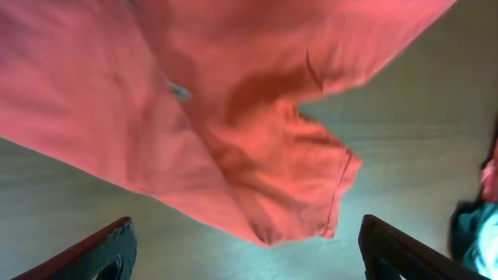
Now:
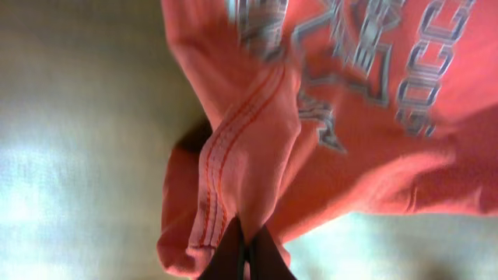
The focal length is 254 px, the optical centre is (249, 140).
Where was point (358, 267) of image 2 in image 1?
out of view
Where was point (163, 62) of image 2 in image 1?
out of view
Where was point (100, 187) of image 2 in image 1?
out of view
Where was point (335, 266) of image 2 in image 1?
out of view
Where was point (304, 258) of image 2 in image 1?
out of view
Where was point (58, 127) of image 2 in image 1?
out of view
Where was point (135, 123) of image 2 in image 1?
out of view
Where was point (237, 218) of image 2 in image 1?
on the gripper
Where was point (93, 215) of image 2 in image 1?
out of view
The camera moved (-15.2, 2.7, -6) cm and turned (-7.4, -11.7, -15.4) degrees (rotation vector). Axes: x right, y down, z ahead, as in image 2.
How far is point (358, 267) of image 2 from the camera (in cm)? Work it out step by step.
Same point in image 1: out of view, so can't triangulate
Depth ≈ 38.6 cm
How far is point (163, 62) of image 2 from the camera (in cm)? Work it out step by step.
Same point in image 1: out of view, so can't triangulate
Depth ≈ 22.2 cm
